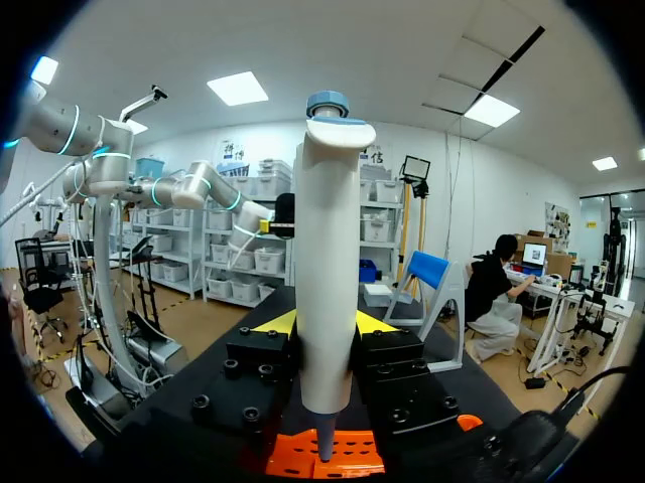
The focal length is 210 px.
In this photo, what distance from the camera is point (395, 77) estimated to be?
5.331 feet

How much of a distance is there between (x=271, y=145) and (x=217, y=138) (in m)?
1.04

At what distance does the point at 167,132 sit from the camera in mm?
2717

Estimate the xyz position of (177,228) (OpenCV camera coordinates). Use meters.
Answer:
(-1.995, -0.087, 2.343)

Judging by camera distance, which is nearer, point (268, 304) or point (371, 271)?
point (268, 304)

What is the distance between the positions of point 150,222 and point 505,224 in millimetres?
5584

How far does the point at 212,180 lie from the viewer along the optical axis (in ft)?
2.44

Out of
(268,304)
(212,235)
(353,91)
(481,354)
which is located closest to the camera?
(268,304)

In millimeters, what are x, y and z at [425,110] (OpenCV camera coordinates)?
(1235, -1568, 2115)

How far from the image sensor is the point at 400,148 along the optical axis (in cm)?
263.8

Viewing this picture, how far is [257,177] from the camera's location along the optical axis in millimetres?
2290

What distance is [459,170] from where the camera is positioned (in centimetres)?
256.5

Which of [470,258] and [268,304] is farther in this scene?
[470,258]

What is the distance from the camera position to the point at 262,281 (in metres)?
2.60

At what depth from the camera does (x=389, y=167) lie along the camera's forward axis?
2662 millimetres

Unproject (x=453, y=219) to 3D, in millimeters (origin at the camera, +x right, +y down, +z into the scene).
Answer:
(1759, -218, 2597)

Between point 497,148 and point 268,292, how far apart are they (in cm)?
408.4

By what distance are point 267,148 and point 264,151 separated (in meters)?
0.06

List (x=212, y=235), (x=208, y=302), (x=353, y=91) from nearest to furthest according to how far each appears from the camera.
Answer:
(x=353, y=91) < (x=208, y=302) < (x=212, y=235)

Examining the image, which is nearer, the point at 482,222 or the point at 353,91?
the point at 353,91

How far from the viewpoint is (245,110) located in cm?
243.2

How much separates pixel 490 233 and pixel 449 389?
3.17 metres

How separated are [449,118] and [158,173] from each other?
4628 mm
